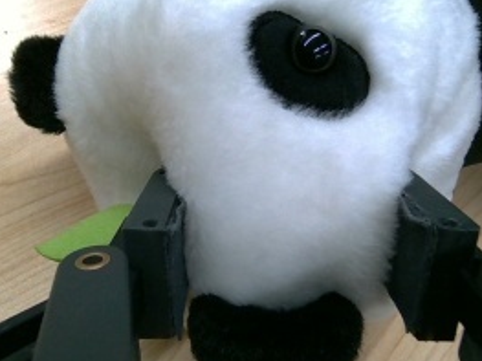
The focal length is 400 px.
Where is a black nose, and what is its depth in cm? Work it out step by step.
Location: (273, 343)
Endpoints: (191, 351), (358, 349)
Span in pixels = sqrt((358 - 191)^2 + (351 - 349)^2) = 167 px
Actual span: about 3.9 cm
Depth = focal length * actual span / span in pixels = 400 * 3.9 / 167 = 9.3 cm
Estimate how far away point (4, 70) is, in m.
0.183
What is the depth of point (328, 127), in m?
0.085
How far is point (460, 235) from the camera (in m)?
0.069
